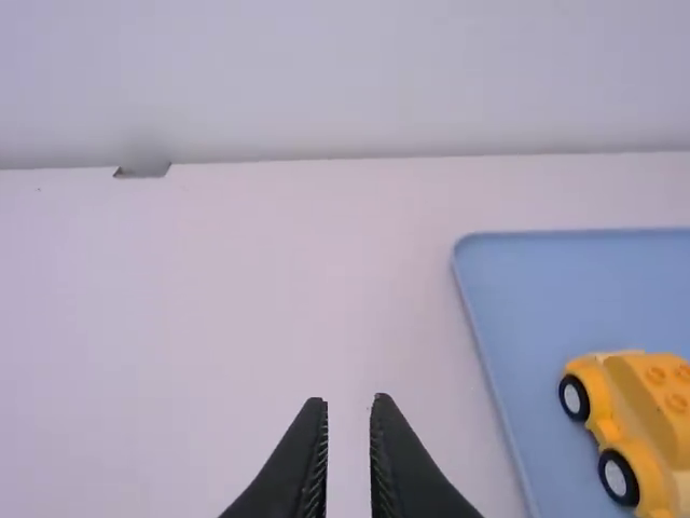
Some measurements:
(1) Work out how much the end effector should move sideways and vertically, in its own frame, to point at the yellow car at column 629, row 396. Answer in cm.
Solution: 15.6 centimeters to the right, 9.5 centimeters down.
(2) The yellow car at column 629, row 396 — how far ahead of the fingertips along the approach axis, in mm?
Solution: Around 107 millimeters.
